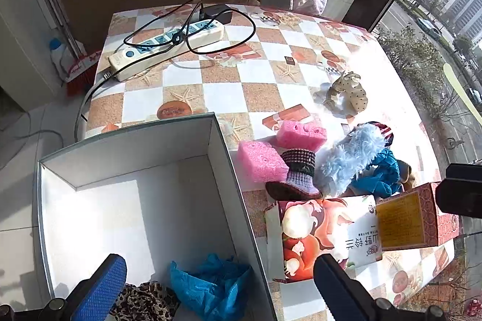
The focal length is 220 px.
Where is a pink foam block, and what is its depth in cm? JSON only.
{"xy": [262, 163], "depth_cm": 25.8}
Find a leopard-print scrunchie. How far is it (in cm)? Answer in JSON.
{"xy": [145, 310], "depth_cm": 21.6}
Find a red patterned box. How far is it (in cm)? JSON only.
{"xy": [398, 214], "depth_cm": 22.9}
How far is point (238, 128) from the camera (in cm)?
32.6
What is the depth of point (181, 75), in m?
0.341
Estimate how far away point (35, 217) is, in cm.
75.3
